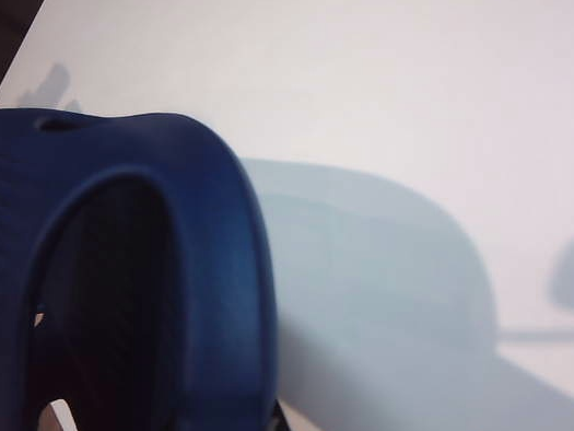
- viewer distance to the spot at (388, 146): 261 millimeters
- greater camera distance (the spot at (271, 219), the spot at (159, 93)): the spot at (159, 93)
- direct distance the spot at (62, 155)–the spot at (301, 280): 176 millimeters
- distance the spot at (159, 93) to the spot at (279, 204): 207 millimeters
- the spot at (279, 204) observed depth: 299 millimeters
